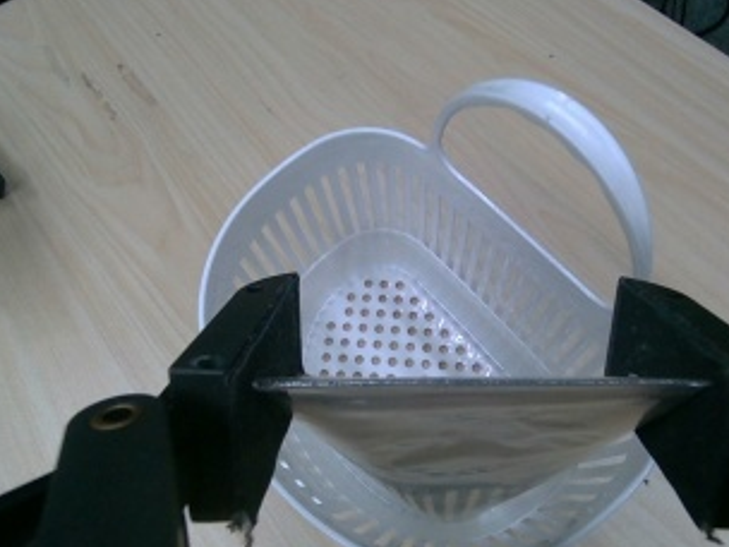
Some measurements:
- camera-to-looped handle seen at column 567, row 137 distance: 0.13 m
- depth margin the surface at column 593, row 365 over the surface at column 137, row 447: 0.13 m
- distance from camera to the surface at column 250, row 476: 0.08 m
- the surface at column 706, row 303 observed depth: 0.26 m
